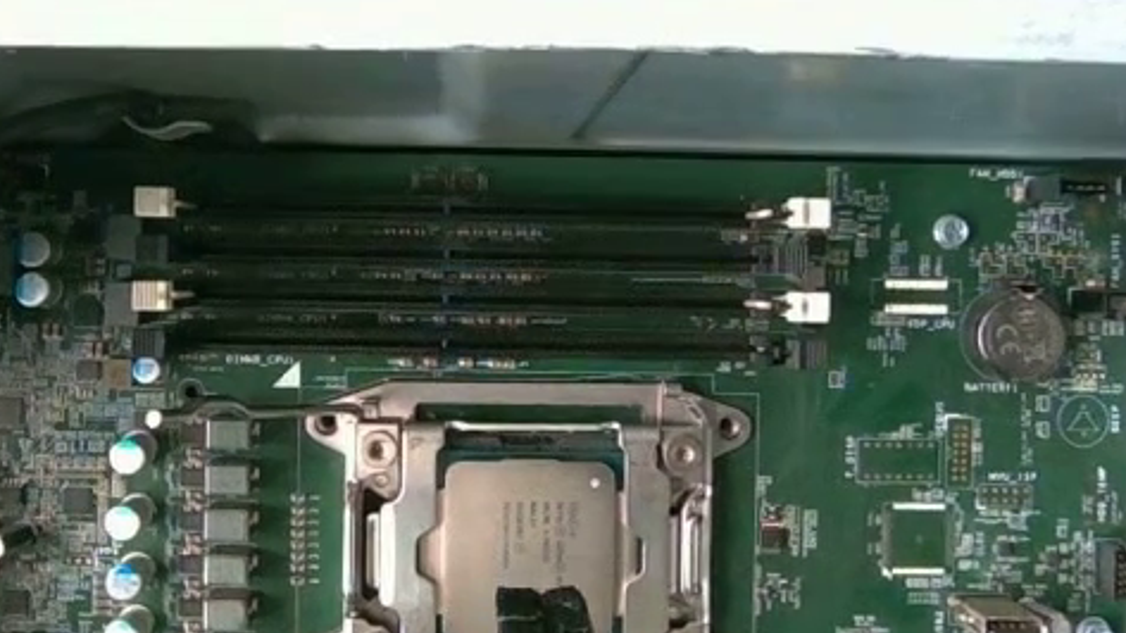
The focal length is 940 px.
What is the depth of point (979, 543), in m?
0.22
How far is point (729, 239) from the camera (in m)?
0.22
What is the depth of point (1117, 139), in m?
0.19
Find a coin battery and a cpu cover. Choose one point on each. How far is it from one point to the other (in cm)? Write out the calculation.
Coin battery: pixel (1015, 334), depth: about 21.6 cm
Cpu cover: pixel (522, 415), depth: about 21.8 cm
Offset across the image: about 11.5 cm
Depth offset = 21.8 - 21.6 = 0.2 cm
Total distance = sqrt(offset across the image^2 + depth offset^2) = sqrt(11.5^2 + 0.2^2) = 11.5 cm
